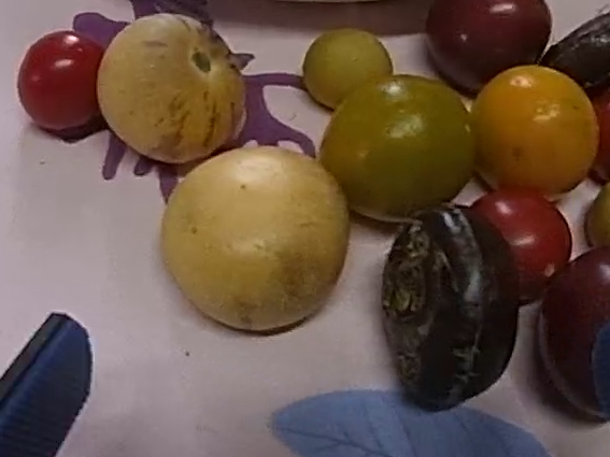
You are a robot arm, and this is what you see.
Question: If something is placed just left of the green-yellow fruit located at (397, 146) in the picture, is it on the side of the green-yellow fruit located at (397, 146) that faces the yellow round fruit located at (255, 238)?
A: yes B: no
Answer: A

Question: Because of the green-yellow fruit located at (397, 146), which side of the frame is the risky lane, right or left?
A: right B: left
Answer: A

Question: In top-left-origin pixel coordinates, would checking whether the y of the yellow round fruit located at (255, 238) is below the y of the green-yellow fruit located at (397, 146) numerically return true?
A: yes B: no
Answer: B

